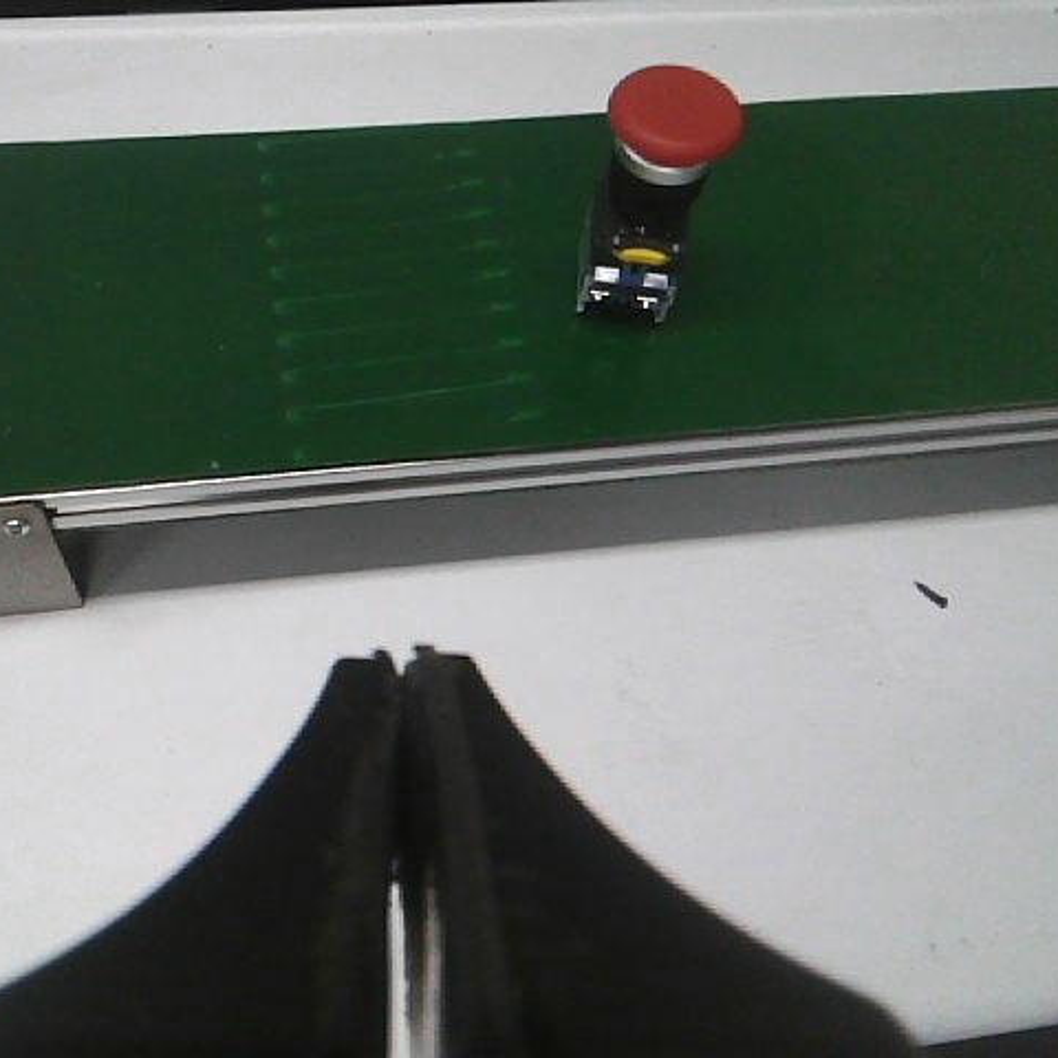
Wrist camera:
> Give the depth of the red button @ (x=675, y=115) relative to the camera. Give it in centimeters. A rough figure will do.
It's roughly 31 cm from the lens.
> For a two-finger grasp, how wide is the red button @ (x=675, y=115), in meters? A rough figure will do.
I'd put it at 0.04 m.
